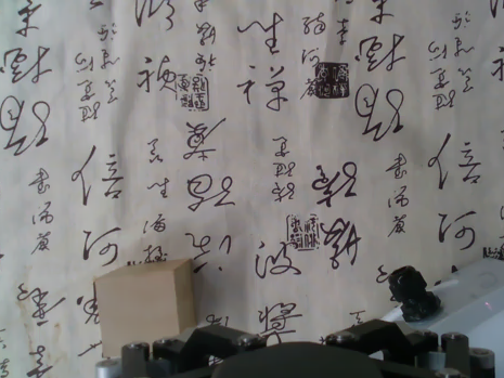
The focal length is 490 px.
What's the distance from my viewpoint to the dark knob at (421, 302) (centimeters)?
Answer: I'd say 34.4 centimeters.
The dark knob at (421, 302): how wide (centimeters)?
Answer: Approximately 2.3 centimeters.
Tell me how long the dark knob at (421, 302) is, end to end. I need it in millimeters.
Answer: Maybe 38 millimeters.
